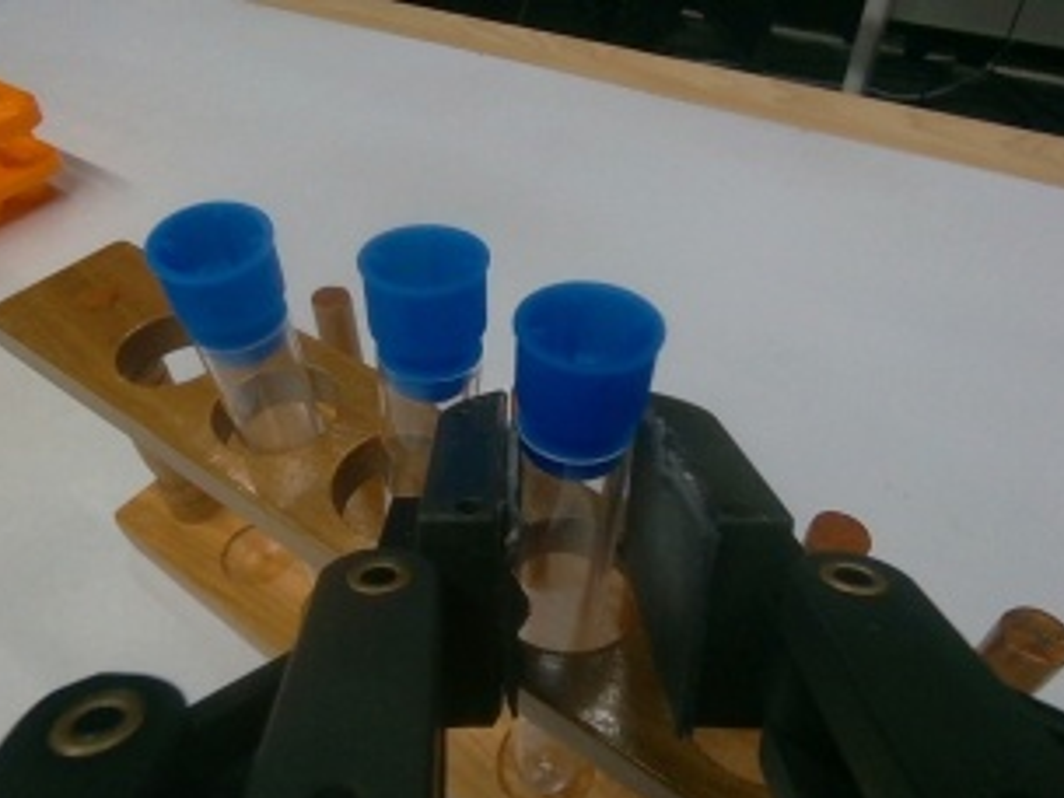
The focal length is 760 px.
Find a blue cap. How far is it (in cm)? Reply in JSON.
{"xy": [421, 264], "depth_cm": 8.2}
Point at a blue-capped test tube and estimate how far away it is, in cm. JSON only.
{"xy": [211, 246], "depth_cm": 10.2}
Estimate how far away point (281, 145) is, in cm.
38.9
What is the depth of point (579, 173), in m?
0.356
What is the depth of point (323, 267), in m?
0.312
